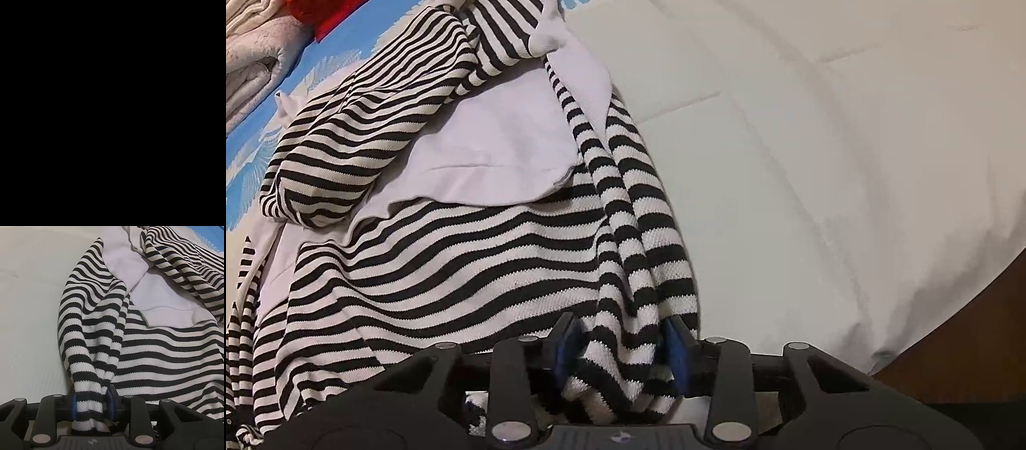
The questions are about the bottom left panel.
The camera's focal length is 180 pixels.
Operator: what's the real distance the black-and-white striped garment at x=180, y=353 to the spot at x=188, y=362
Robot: 0.016 metres.
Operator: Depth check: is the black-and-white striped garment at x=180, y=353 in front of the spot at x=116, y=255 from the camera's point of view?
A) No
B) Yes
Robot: B
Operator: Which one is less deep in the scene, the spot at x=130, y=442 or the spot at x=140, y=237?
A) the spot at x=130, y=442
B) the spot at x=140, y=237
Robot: A
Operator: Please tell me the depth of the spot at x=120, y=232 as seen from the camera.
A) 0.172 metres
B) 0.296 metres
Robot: B
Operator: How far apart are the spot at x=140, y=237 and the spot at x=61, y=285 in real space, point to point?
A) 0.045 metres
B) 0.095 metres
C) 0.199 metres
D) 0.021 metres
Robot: C
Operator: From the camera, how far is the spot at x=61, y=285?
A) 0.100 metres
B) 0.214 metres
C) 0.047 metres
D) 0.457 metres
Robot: B
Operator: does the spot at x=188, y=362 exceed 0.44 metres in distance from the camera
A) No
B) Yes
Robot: A
